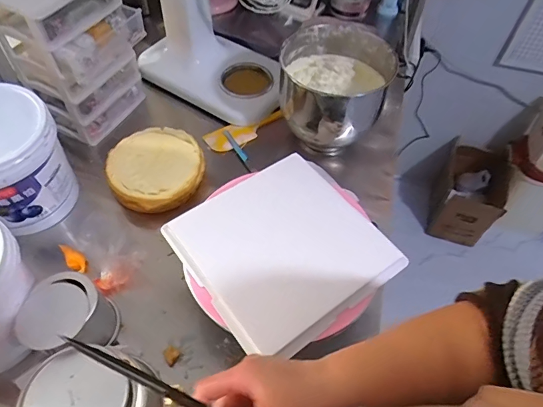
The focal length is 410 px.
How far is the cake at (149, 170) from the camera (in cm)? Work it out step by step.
Edge pixels: (104, 170), (205, 170)
Actual size ≈ 19.8 cm
Size in the image = 205 − 104 = 101 px
Distance = focal length × actual size ÷ size in the image = 410 × 19.8 ÷ 101 = 80.4 cm
